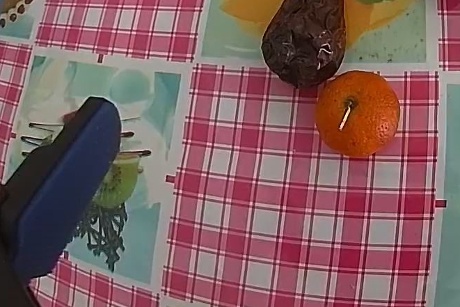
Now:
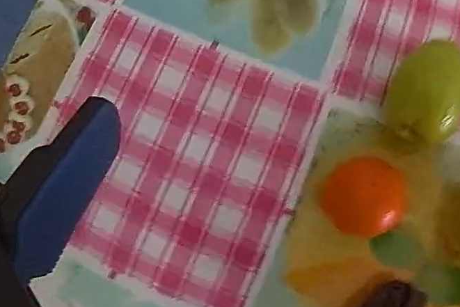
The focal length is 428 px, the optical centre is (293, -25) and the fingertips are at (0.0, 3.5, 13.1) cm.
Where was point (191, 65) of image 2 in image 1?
out of view
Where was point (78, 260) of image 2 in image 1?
[76, 59]
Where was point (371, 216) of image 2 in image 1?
out of view
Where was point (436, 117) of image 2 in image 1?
out of view
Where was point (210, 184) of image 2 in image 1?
out of view
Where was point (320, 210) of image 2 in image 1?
out of view
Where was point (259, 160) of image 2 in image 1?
out of view
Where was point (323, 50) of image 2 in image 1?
out of view
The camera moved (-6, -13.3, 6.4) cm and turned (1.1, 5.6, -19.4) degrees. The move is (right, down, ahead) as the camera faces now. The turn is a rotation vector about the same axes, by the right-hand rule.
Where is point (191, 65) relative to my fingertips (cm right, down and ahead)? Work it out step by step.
Match in image 1: out of view, so can't triangulate
Estimated depth ≈ 20.8 cm
Right of the camera ≈ -5.2 cm
Down from the camera ≈ 4.5 cm
From the fingertips = (right, down, depth) - fingertips = (-5.2, 4.5, 20.8) - (0.0, 3.5, 13.1) = (-5.2, 1.0, 7.7) cm
Between the fingers? no
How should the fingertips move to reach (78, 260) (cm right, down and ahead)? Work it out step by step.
Match in image 1: (76, 59)
Lens distortion: too large to triangulate
Estimated depth ≈ 15.3 cm
Right of the camera ≈ -10.4 cm
Down from the camera ≈ 13.7 cm
From the fingertips = (right, down, depth) - fingertips = (-10.4, 13.7, 15.3) - (0.0, 3.5, 13.1) = (-10.4, 10.2, 2.2) cm
Between the fingers? no
